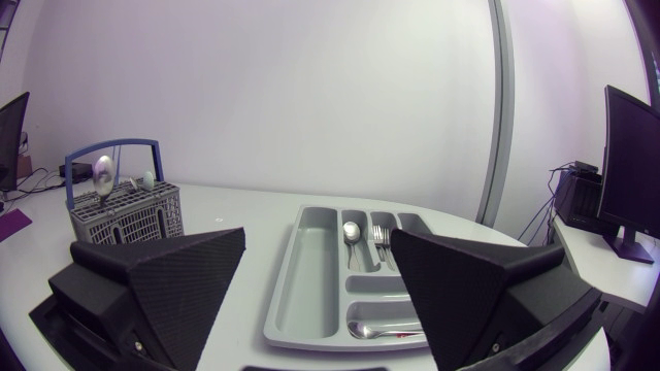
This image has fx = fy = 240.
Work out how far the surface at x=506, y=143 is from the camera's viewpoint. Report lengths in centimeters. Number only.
53.2
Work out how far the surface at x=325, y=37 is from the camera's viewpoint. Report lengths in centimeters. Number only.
69.9
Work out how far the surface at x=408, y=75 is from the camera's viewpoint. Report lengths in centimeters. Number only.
73.3
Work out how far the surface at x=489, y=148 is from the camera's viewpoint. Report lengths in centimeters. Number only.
79.4
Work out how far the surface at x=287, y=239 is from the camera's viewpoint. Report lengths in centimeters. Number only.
48.6
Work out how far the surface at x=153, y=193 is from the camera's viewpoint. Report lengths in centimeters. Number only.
33.1
